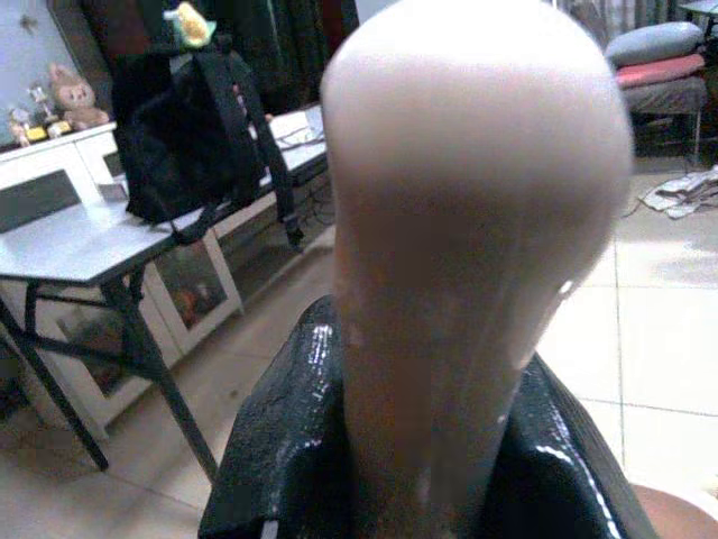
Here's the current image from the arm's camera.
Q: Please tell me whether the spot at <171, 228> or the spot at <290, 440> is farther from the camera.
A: spot at <171, 228>
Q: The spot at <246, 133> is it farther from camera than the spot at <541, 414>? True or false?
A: true
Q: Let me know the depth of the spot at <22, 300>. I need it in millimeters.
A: 1139
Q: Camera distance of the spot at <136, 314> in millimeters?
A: 721
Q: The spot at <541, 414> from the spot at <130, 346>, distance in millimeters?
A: 798
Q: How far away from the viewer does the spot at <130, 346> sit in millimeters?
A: 744
